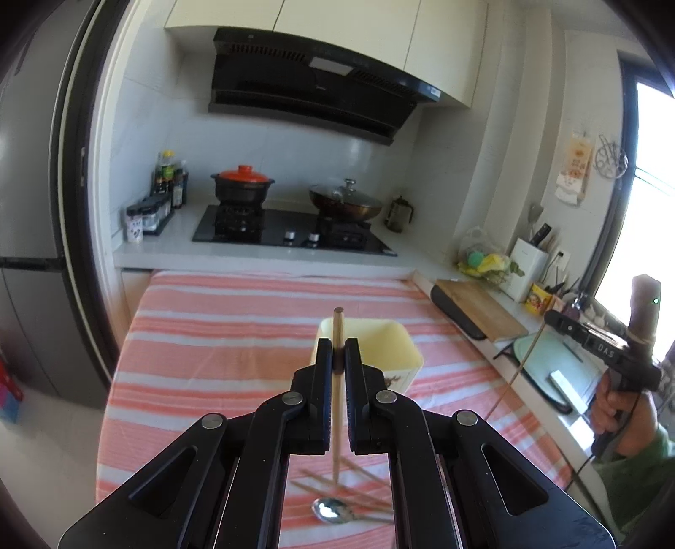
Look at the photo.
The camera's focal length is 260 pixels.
Input: Depth estimate for the surface at [383, 247], please. (in millimeters) Number only.
Output: 1061
Input: Give the depth of the surface at [399, 173] relative to the camera. (in millimeters) Number only.
Output: 1348
Input: Camera-to-surface at [361, 142] range in millimeters? Number only.
Output: 1202
Input: Tell me if the surface at [166, 318] is farther away than the surface at [120, 272]. Return a boolean.
Output: False
Input: What is the direct line distance between the surface at [399, 173] and the surface at [361, 142] in millimeters? Number only.
Output: 290
